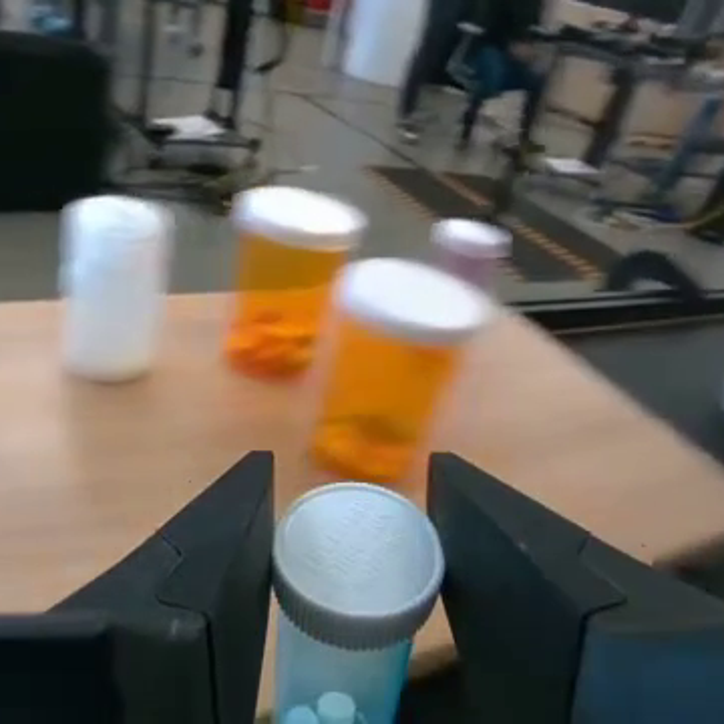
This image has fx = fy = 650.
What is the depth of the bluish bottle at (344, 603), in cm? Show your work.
Real size ~ 2.2 cm
Edges: (278, 603), (435, 603)
Size in pixels = 435 - 278 = 157 px
Distance = focal length * real size / size in pixels = 650 * 2.2 / 157 = 9.1 cm
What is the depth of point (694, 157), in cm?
384.3
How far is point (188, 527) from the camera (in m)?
0.077
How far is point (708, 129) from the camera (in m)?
3.756
